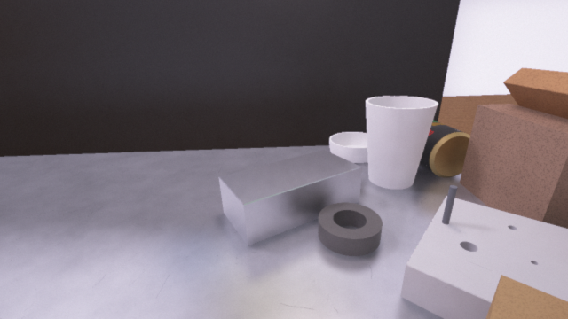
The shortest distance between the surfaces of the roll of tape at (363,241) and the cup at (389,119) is 0.083 m.
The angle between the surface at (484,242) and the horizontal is 0°.
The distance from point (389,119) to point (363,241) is 0.151 m.
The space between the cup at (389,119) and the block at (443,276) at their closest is 0.068 m.
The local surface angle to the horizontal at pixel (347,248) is 90°.
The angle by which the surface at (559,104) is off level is 47°.
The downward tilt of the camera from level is 23°.
